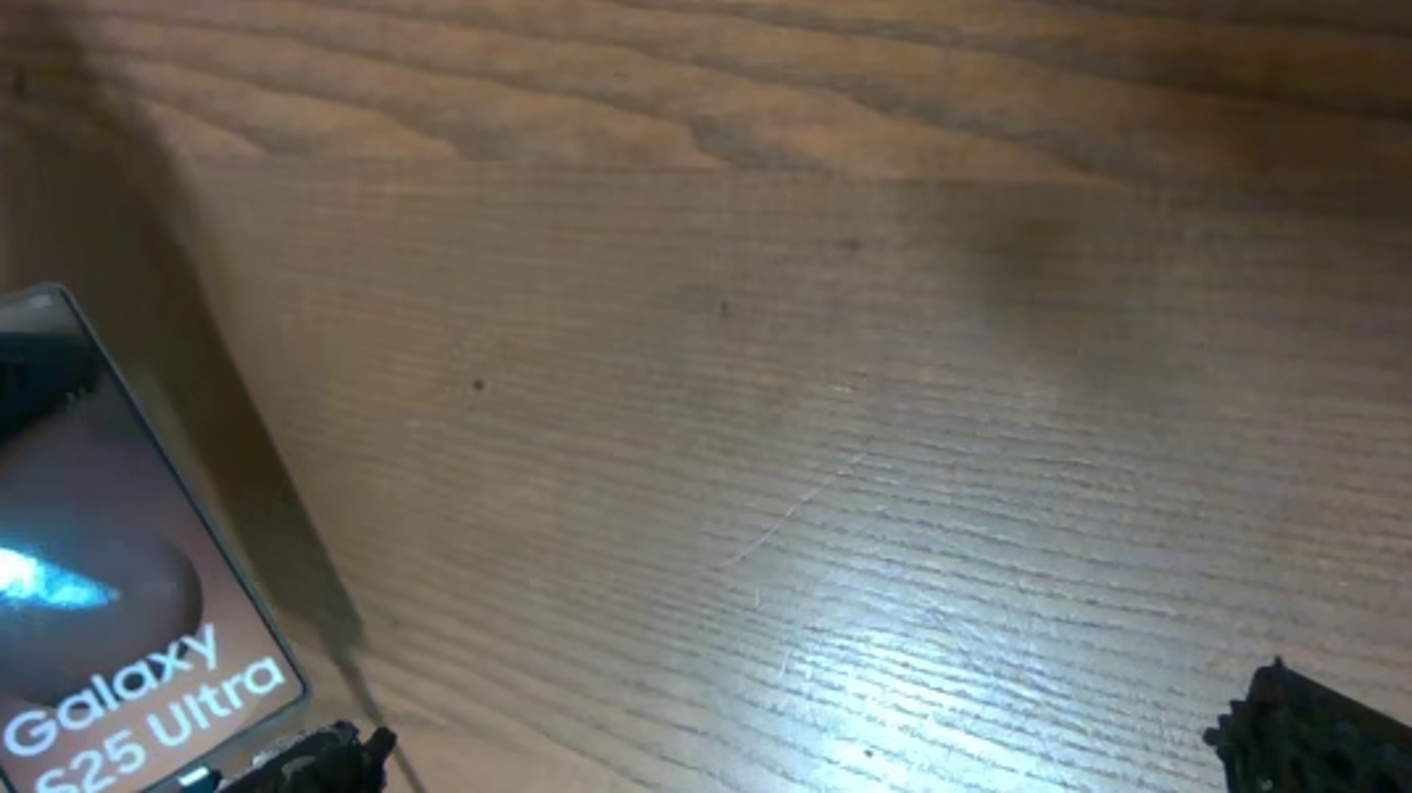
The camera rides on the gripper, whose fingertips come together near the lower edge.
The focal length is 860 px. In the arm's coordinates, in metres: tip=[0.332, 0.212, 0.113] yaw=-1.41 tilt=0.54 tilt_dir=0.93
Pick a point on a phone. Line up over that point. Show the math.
Phone: at (117, 662)
Spot straight below the gripper: (972, 585)
Gap right in the image ≈ -0.247 m
Gap up in the image ≈ -0.034 m
Image right, in the arm's axes = (cos(yaw), sin(yaw)) = (cos(-1.41), sin(-1.41)) = (0.160, -0.987)
Image up, in the arm's axes = (-sin(yaw), cos(yaw)) = (0.987, 0.160)
Move = gap right * image right + gap up * image up = -0.247 * (0.160, -0.987) + (-0.034) * (0.987, 0.160) = (-0.073, 0.238) m
New position = tip + move = (0.332, 0.212) + (-0.073, 0.238) = (0.259, 0.450) m
Distance to move = sqrt((-0.073)^2 + 0.238^2) = 0.249 m
Lined up before moving (within 0.02 m)? 0.249 >= 0.02, so no
